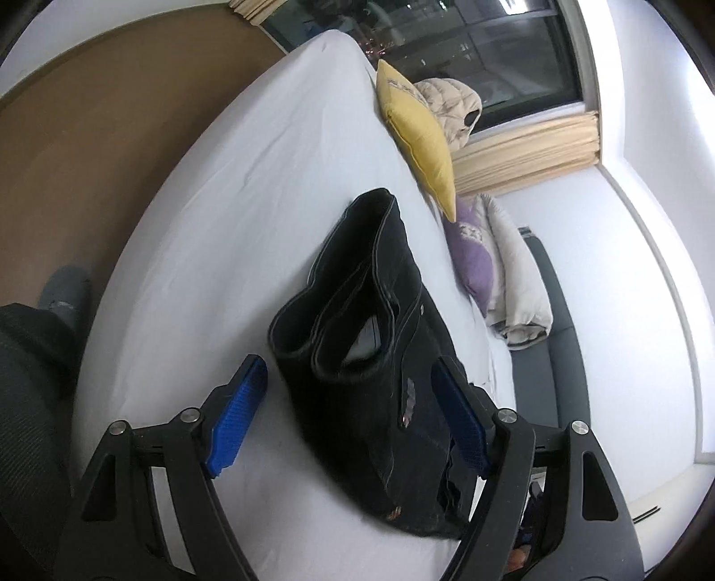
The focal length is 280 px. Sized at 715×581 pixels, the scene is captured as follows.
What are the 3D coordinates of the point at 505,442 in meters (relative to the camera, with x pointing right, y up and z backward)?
(0.044, -0.042, -0.063)

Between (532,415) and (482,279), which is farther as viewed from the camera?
(532,415)

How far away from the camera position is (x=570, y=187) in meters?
2.066

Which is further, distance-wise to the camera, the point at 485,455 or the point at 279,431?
the point at 279,431

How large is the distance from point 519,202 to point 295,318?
303.4 centimetres

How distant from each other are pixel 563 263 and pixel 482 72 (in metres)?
1.898

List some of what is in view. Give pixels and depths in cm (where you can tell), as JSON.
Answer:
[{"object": "yellow cushion", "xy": [420, 133], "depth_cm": 57.5}, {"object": "bed", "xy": [250, 188]}, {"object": "pants", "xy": [380, 357]}]

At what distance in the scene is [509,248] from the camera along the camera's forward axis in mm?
1495

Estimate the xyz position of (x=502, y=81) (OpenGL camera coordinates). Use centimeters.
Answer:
(140.8, 198.2, -170.6)

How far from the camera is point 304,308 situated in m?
0.138

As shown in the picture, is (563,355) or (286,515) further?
(563,355)

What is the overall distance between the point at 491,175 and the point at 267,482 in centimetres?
287.1

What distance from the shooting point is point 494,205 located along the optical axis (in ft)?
5.436

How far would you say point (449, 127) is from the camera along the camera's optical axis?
1646mm

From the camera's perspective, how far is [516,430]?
0.065m

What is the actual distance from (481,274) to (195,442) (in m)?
0.927

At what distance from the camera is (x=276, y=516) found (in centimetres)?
9.5

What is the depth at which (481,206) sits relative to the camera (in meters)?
1.718
